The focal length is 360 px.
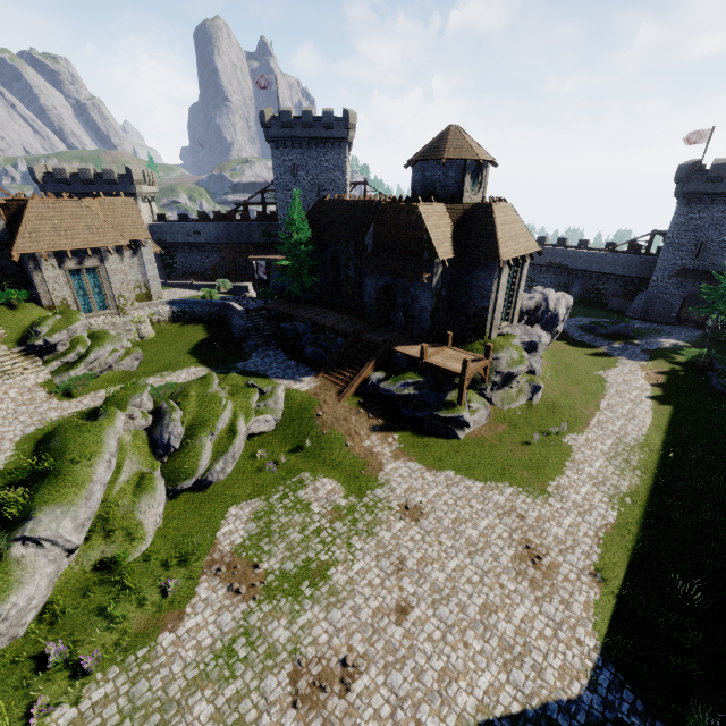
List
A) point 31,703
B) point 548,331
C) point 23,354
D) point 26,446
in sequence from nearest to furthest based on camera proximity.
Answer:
point 31,703 < point 26,446 < point 23,354 < point 548,331

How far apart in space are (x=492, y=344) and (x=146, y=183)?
50743mm

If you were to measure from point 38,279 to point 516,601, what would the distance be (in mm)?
34454

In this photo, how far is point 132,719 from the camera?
10.5 meters

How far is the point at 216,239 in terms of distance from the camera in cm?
5200

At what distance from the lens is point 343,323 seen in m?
29.5

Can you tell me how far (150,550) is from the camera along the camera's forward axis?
15070 mm

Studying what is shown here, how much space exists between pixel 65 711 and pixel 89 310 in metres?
26.3

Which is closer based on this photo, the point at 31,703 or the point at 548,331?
the point at 31,703

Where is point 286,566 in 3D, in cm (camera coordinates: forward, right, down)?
(1480, -312, 830)

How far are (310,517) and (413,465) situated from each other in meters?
6.40

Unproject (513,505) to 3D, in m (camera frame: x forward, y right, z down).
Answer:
(17.75, 7.35, 6.96)

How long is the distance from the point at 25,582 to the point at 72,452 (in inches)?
189

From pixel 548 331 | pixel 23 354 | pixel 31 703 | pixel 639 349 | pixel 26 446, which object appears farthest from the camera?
pixel 639 349

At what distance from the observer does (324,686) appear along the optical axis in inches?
440

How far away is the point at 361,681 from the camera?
11367 millimetres

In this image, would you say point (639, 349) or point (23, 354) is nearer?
point (23, 354)

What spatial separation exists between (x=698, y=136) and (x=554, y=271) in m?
20.3

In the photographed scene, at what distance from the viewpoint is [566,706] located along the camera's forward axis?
1099cm

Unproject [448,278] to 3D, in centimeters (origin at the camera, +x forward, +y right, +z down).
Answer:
(2584, 610, -602)

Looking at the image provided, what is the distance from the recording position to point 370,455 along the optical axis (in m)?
20.8

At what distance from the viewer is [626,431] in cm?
2347

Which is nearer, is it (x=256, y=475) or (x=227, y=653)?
(x=227, y=653)
